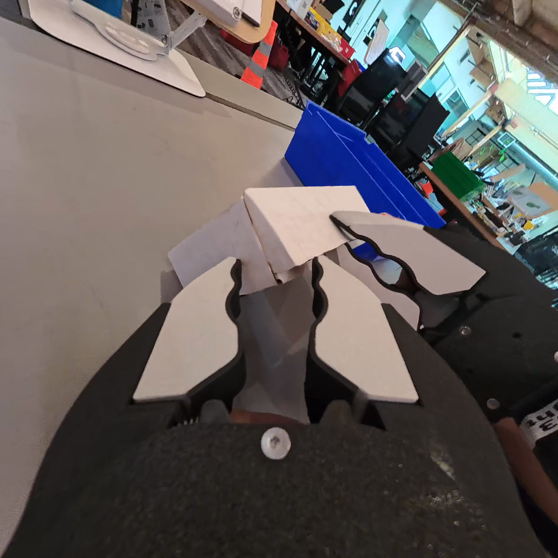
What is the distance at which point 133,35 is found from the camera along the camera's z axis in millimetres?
404

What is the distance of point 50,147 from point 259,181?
0.797 feet

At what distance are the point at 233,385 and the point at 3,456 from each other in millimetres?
131

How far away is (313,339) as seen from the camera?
0.077 meters

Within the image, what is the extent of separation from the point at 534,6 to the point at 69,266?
8.359 meters

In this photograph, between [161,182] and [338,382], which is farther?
[161,182]

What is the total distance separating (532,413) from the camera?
121mm

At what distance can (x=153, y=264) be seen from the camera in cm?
20.5

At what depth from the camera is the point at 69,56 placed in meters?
0.298

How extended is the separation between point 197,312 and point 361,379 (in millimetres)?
59

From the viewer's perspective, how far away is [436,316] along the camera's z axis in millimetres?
153

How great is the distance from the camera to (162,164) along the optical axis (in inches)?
10.99

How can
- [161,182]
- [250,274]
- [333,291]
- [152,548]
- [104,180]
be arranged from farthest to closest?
[161,182], [104,180], [250,274], [333,291], [152,548]

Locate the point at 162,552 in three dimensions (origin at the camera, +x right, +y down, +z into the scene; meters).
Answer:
(-0.018, 0.042, 0.037)

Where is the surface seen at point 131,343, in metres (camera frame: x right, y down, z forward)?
(-0.047, 0.020, 0.076)

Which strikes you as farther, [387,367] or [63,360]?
[63,360]

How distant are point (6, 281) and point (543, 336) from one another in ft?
1.000

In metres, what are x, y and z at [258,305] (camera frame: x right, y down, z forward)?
(-0.021, 0.027, 0.241)

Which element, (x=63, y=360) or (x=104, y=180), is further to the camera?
(x=104, y=180)

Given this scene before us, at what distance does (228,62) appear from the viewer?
2883 millimetres

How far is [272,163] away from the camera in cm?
43.8

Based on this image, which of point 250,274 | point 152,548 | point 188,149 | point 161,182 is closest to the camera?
point 152,548

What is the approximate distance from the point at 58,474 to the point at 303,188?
6.53 inches
